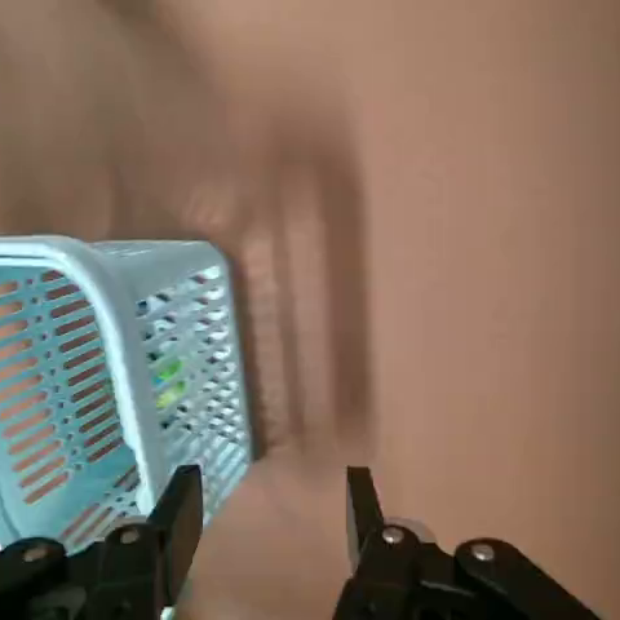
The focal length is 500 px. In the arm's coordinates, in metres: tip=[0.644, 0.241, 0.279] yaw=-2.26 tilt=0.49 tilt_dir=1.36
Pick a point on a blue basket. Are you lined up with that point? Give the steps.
Blue basket: pixel (84, 361)
Going straight down, the gripper lands at: (445, 275)
Offset right in the image ~ -0.360 m
Offset up in the image ~ -0.121 m
Image right, in the arm's axes = (cos(yaw), sin(yaw)) = (cos(-2.26), sin(-2.26)) = (-0.636, -0.772)
Image up, in the arm's axes = (-sin(yaw), cos(yaw)) = (0.772, -0.636)
Move = offset right * image right + offset up * image up = -0.360 * (-0.636, -0.772) + (-0.121) * (0.772, -0.636) = (0.136, 0.355) m
Goal = tip + move = (0.644, 0.241) + (0.136, 0.355) = (0.780, 0.596) m
Distance to move = sqrt(0.136**2 + 0.355**2) = 0.380 m
Lined up (within 0.02 m)? 0.380 >= 0.02, so no
